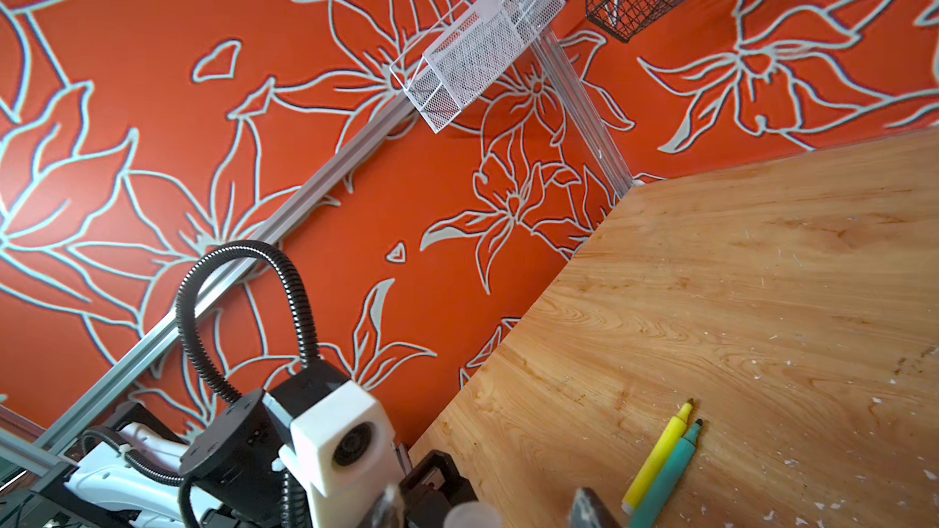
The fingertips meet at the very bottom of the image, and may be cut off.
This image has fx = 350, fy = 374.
**How far away is the yellow pen at x=656, y=461 from the hand's fingertips? Reply in plain English.**
The yellow pen at x=656, y=461 is located 30.3 cm from the end effector's fingertips.

